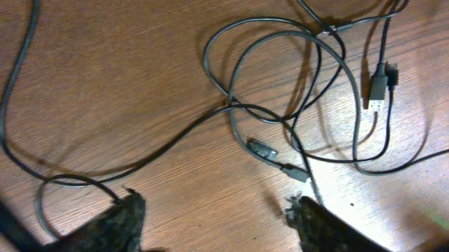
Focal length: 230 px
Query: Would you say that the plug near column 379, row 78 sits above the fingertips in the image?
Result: Yes.
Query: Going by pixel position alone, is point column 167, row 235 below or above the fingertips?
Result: In the camera image, point column 167, row 235 is below the fingertips.
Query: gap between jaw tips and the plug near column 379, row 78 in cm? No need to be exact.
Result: It's 22 centimeters.
